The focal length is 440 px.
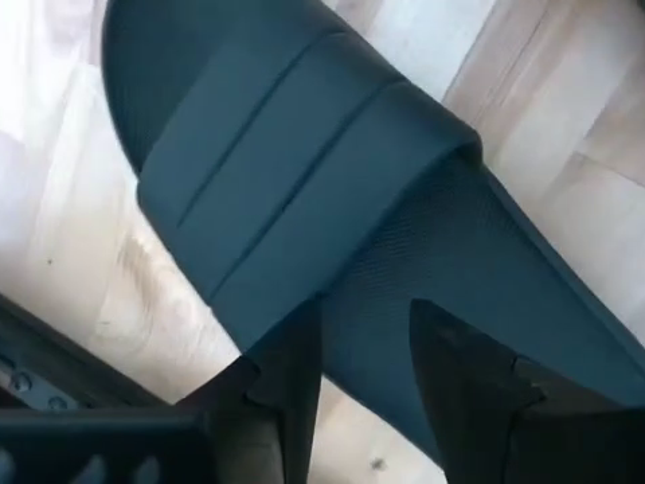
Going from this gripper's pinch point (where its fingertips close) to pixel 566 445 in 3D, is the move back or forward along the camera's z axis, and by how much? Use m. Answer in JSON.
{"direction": "back", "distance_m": 0.061}

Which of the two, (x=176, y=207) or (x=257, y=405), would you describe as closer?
(x=257, y=405)

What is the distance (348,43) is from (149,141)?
0.275ft

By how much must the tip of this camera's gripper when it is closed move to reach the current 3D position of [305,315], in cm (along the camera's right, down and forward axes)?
(-1.5, -0.4, -1.5)

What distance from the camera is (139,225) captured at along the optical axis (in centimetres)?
19.7

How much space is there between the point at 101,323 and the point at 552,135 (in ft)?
0.71

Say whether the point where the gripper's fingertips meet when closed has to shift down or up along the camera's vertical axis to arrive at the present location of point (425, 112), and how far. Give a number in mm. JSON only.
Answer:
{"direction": "up", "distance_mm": 53}

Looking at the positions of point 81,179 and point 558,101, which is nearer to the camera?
point 558,101

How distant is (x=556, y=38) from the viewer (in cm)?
13.9

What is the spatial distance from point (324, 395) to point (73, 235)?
14.0 centimetres

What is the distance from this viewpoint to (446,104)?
0.500 ft

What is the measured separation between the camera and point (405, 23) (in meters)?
0.15

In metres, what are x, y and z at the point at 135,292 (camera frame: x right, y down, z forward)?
(-0.089, 0.024, 0.207)

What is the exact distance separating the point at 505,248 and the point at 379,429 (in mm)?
100

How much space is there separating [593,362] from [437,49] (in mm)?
116

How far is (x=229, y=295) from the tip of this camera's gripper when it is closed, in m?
0.04

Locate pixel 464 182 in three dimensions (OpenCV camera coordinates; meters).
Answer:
(0.044, -0.019, 0.136)

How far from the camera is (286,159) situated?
0.384ft

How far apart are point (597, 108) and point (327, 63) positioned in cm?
9.4

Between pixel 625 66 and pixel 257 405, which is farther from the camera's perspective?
pixel 625 66

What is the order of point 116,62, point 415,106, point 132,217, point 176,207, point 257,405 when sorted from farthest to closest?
point 132,217 → point 116,62 → point 176,207 → point 415,106 → point 257,405

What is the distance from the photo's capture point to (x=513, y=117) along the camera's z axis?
148mm

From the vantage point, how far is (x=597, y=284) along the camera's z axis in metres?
0.15

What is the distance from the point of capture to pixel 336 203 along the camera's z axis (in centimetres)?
11.4

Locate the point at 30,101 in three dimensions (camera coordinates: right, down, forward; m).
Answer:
(-0.132, -0.063, 0.196)

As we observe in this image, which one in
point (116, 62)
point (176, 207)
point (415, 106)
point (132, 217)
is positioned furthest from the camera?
point (132, 217)

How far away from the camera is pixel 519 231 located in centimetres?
13.8
